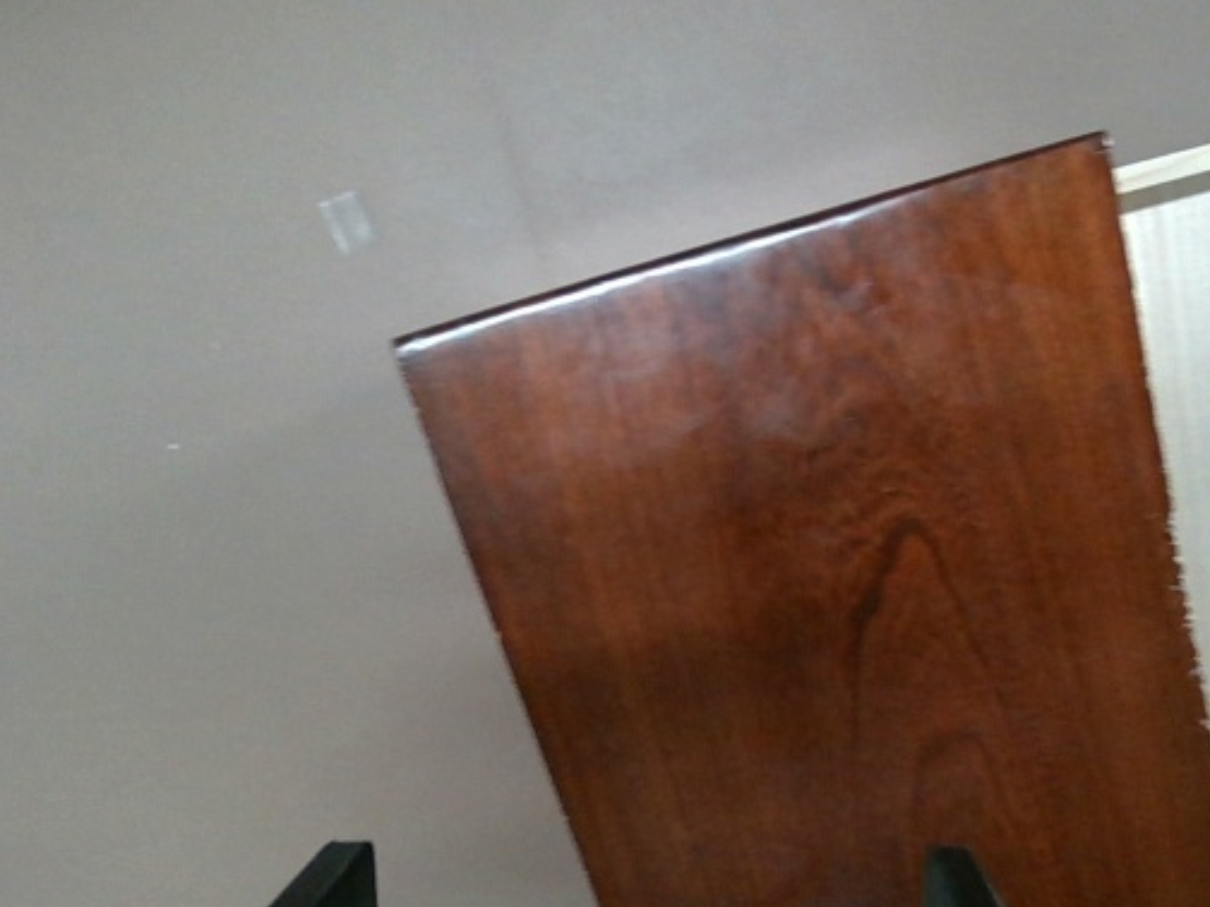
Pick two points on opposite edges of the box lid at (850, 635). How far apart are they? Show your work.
Physical size ~ 25.0 cm
Opposite edges: (534, 729), (1170, 542)
Size in the image = sqrt((1170 - 534)**2 + (729 - 542)**2) = 663 px
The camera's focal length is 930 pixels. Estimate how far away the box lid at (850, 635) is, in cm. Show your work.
Depth = focal length * physical size / size in the image = 930 * 25.0 / 663 = 35.1 cm
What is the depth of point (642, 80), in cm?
49.7
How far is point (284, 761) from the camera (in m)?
0.576
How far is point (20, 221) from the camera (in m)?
0.499
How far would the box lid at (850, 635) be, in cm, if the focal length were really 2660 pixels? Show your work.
Depth = focal length * physical size / size in the image = 2660 * 25.0 / 663 = 100.3 cm
